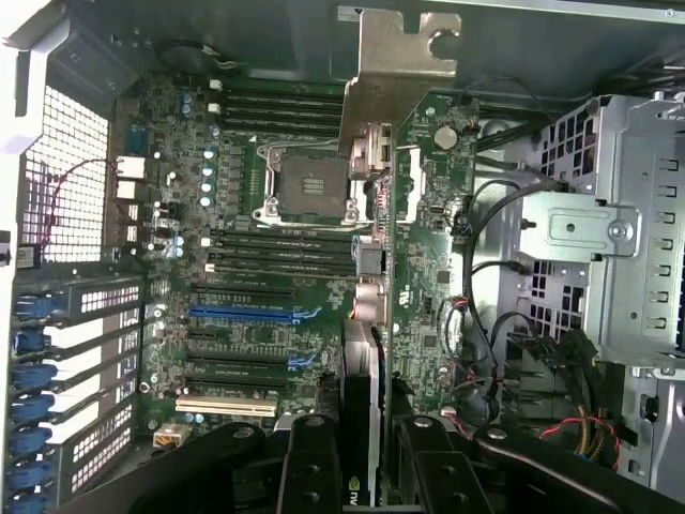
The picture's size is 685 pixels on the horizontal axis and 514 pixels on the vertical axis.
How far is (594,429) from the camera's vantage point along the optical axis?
296 mm

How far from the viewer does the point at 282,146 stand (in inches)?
14.47

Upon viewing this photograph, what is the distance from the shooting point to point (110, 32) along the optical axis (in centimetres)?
27.2

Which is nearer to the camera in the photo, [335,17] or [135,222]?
[335,17]

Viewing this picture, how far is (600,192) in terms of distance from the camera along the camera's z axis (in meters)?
0.299

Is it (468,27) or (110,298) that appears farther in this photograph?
(110,298)

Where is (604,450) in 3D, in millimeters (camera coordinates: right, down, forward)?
(185, 132, 293)

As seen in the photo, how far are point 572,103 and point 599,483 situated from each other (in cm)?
37.0

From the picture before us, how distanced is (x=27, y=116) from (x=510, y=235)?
0.373m

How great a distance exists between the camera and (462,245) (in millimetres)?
377

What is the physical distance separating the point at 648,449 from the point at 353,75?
0.360m

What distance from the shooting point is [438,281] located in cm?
37.4

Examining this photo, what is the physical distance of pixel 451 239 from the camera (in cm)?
37.6

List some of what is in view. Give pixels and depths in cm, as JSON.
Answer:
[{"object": "drive cage", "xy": [620, 236], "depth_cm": 29.8}, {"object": "CPU socket", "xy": [305, 189], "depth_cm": 37.0}, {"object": "gpu", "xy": [362, 364], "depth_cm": 13.0}, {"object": "motherboard", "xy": [428, 268], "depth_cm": 37.5}]

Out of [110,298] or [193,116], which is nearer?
[110,298]

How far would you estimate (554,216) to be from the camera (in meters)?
0.296

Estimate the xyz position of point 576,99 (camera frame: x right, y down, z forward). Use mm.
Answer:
(203, -141, 361)

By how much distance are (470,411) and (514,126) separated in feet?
0.868
